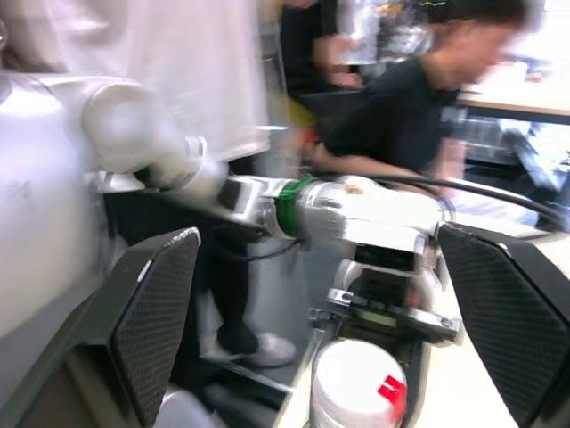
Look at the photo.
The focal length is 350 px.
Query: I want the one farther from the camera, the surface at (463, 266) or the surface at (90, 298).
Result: surface at (463, 266)
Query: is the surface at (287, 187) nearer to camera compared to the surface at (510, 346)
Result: No.
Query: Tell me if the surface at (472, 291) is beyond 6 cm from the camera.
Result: Yes.
